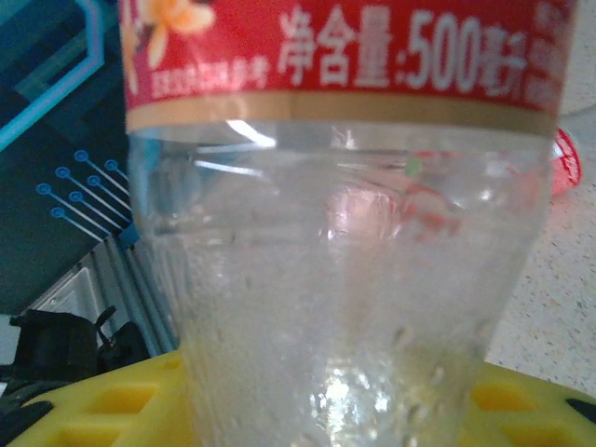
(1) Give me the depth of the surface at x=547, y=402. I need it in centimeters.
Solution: Approximately 6.2 cm.
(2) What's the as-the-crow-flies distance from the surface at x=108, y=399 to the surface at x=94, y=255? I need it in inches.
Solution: Approximately 24.5 in.
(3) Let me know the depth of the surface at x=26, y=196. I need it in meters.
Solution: Approximately 0.531 m.
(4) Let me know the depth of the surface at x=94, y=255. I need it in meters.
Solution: Approximately 0.609 m.
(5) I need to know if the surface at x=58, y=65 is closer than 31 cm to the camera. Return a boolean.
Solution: False
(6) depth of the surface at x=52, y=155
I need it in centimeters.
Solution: Approximately 52.4 cm.
